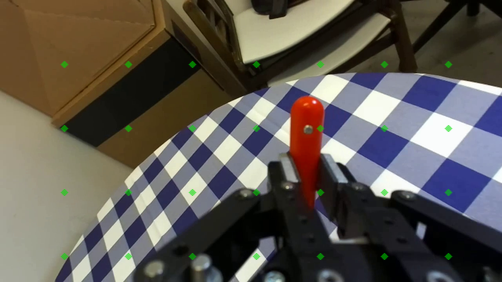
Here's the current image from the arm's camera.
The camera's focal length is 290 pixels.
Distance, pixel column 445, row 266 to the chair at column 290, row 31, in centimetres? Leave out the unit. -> 90.2
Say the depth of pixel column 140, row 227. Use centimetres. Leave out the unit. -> 52.1
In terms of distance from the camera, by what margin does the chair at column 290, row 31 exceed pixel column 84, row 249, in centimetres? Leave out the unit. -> 31.5
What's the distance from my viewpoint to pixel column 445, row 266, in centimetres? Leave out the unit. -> 7.7
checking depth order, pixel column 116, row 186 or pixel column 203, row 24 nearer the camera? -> pixel column 203, row 24
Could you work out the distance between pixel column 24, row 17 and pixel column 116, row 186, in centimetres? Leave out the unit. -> 65.7
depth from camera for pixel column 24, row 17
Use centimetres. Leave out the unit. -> 88.5
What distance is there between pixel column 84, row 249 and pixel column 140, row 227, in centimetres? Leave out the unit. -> 15.9
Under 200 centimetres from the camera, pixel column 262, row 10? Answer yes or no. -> Yes
